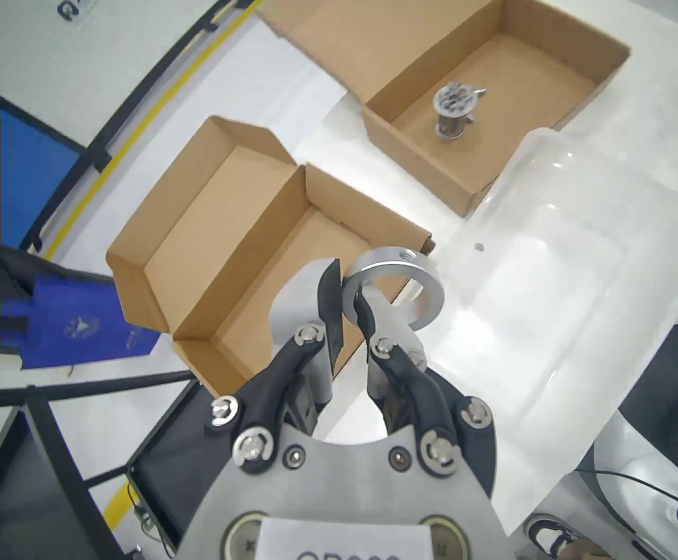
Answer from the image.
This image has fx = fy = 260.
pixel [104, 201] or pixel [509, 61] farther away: Pixel [104, 201].
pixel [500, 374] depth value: 0.311 m.
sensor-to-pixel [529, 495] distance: 0.274 m.
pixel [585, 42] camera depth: 0.308 m.
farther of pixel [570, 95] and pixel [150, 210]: Pixel [150, 210].
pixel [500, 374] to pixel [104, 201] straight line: 2.067 m.
